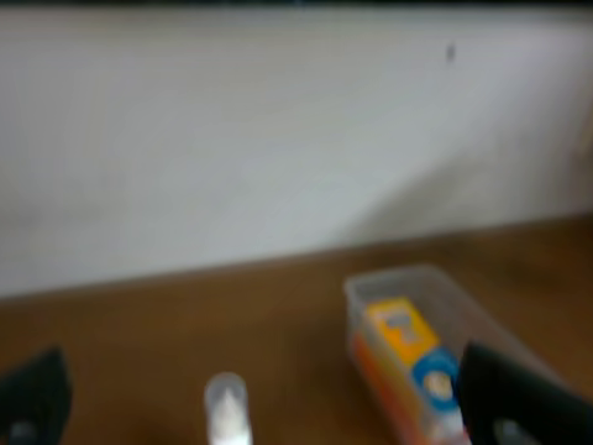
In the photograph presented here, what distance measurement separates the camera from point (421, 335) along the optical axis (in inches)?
17.04

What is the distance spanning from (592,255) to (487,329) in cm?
44.0

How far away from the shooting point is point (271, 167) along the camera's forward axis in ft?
2.060

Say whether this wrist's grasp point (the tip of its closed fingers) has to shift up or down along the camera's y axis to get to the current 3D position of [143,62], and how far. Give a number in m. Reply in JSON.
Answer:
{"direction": "up", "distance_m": 0.240}

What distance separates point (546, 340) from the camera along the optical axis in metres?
0.560

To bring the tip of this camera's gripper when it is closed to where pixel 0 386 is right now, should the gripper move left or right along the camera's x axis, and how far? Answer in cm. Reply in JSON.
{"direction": "left", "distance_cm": 4.6}

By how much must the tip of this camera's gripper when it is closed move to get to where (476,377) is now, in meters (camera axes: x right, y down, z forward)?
(0.047, 0.000, -0.006)

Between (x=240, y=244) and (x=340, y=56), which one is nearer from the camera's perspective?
(x=340, y=56)

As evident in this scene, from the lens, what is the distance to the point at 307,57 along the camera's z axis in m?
0.568

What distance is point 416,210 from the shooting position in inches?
30.04

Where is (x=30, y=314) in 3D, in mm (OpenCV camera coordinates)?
(-387, 134, 551)

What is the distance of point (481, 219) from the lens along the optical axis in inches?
32.63

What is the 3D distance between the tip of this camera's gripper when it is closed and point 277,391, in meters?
0.404

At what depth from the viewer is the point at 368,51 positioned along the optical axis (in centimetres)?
59.4

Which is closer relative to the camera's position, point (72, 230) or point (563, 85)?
point (72, 230)

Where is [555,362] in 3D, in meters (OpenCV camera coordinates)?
(0.325, 0.177, 0.525)

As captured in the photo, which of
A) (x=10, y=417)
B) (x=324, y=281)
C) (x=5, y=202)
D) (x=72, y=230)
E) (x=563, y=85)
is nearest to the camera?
(x=10, y=417)

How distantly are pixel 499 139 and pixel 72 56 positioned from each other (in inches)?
27.54

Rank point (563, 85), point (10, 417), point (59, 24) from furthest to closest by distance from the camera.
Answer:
point (563, 85)
point (59, 24)
point (10, 417)

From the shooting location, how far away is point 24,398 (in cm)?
7.4

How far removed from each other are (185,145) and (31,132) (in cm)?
20.0

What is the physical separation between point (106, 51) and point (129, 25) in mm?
43

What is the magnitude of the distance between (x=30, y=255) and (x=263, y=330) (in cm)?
36.6

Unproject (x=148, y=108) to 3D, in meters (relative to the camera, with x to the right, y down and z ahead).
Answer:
(-0.201, -0.155, 0.530)

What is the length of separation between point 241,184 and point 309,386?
31.1 cm

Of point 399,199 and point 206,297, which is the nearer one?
point 206,297

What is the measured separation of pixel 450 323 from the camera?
50.4 centimetres
